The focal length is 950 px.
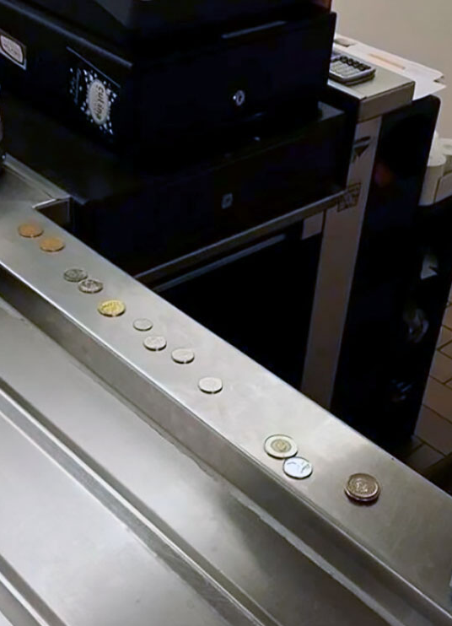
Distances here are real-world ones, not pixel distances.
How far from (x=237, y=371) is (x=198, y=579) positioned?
20 cm

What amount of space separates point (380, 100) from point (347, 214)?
0.65 ft

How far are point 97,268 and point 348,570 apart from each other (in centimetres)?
43

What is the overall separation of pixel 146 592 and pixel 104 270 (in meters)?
0.38

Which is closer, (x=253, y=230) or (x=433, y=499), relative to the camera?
(x=433, y=499)

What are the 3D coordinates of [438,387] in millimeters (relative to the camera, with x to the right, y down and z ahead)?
(496, 174, 2225)

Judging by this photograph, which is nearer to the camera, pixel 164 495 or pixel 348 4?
pixel 164 495

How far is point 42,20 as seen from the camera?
1.24 metres

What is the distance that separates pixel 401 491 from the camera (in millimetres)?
770

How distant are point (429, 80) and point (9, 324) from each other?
3.08 feet

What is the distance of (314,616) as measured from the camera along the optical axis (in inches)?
28.6

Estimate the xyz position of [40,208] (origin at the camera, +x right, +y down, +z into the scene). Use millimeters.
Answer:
(-217, -122, 1116)

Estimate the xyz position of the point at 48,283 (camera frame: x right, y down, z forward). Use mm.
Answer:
(-182, -30, 977)

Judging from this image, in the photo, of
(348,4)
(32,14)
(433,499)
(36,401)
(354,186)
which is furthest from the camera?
(348,4)

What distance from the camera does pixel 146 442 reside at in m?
0.86

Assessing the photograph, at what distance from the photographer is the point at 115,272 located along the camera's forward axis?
1.00 metres

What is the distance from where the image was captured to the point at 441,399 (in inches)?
86.2

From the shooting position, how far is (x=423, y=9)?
2.86 m

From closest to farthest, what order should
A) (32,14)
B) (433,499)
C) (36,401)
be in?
(433,499), (36,401), (32,14)

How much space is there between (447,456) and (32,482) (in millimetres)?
970

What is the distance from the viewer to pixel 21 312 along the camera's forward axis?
1.01 meters

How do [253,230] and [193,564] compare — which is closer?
[193,564]

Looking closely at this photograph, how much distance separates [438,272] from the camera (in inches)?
73.0
